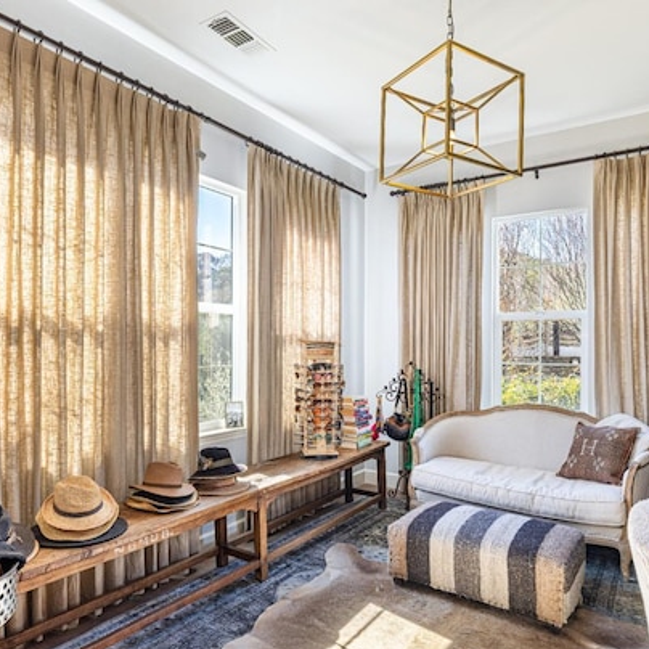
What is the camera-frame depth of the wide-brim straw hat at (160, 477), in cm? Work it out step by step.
Opposite edges: (142, 476), (196, 491)
Actual span parallel to the image plane ≈ 26.2 cm
Span in pixels = sqrt((196 - 142)^2 + (491 - 476)^2) = 56 px
Focal length ≈ 540 px
Distance = focal length * actual span / span in pixels = 540 * 26.2 / 56 = 252.6 cm
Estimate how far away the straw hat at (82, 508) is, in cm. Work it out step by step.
Opposite edges: (35, 515), (119, 515)
Actual span parallel to the image plane ≈ 32.6 cm
Span in pixels = 119 - 35 = 84 px
Distance = focal length * actual span / span in pixels = 540 * 32.6 / 84 = 209.6 cm
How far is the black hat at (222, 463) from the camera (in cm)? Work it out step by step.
Opposite edges: (194, 472), (246, 470)
Actual span parallel to the image plane ≈ 27.7 cm
Span in pixels = sqrt((246 - 194)^2 + (472 - 470)^2) = 52 px
Distance = focal length * actual span / span in pixels = 540 * 27.7 / 52 = 287.7 cm
